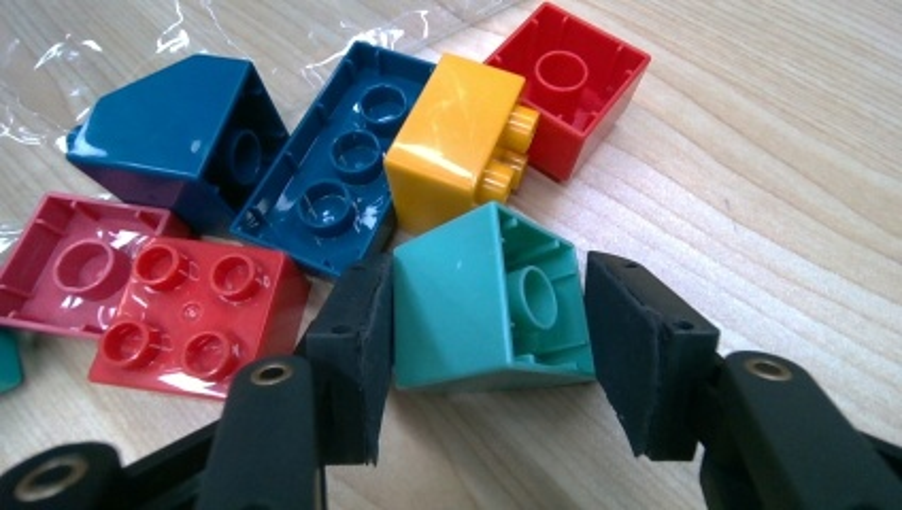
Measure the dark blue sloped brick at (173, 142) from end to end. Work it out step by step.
Physical span ≈ 3.9 cm
Edge pixels: (132, 202), (232, 59)
Span in the image = sqrt((232 - 132)^2 + (202 - 59)^2) = 174 px
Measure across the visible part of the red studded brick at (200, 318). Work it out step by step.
Physical span ≈ 3.1 cm
Edge pixels: (189, 394), (212, 243)
Span in the image = sqrt((212 - 189)^2 + (394 - 243)^2) = 153 px
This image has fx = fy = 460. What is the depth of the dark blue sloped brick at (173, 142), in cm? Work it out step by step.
Depth = focal length * physical span / span in the image = 460 * 3.9 / 174 = 10.3 cm
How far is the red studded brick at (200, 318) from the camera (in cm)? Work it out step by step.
Depth = focal length * physical span / span in the image = 460 * 3.1 / 153 = 9.3 cm
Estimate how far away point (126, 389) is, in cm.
10.4
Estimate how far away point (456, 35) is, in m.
0.146
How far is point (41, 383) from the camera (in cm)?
10.5
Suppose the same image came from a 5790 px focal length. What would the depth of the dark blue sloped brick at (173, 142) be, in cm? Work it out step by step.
Depth = focal length * physical span / span in the image = 5790 * 3.9 / 174 = 129.8 cm
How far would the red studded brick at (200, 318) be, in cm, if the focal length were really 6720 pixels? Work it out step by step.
Depth = focal length * physical span / span in the image = 6720 * 3.1 / 153 = 136.2 cm
